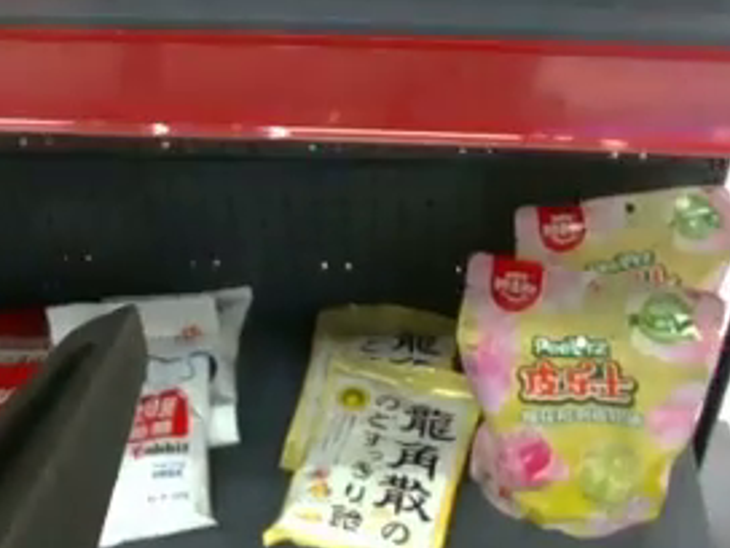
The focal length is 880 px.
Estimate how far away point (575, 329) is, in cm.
59.2
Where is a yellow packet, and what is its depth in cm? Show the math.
Pixel: (369, 506)
Edge pixels: (310, 445), (458, 484)
Span in the image = √((458 − 310)² + (484 − 445)²) = 153 px
True span ≈ 12.1 cm
Distance = focal length × true span ÷ span in the image = 880 × 12.1 ÷ 153 = 69.6 cm
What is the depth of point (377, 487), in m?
0.68
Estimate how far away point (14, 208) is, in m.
0.79
